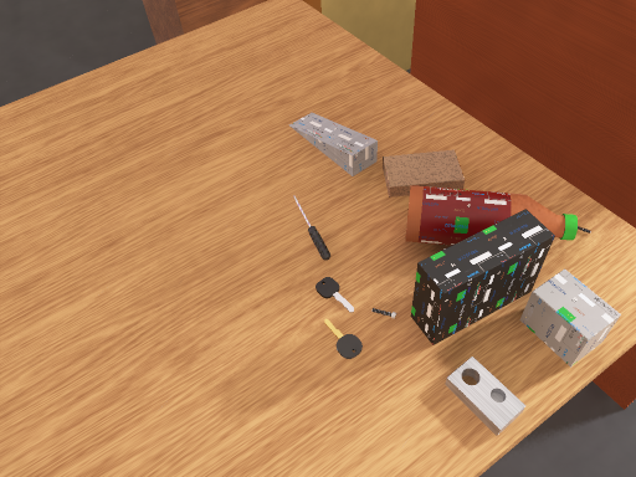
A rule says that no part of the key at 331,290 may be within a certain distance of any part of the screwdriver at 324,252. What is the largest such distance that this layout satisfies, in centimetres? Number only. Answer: 2.4
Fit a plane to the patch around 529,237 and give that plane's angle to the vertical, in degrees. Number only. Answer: 90
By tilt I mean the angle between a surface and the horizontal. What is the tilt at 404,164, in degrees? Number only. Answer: 0
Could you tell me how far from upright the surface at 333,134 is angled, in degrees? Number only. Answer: 75
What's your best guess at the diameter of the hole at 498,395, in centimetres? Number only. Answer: 1.5
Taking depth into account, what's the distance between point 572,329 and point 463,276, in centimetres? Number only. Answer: 12.1
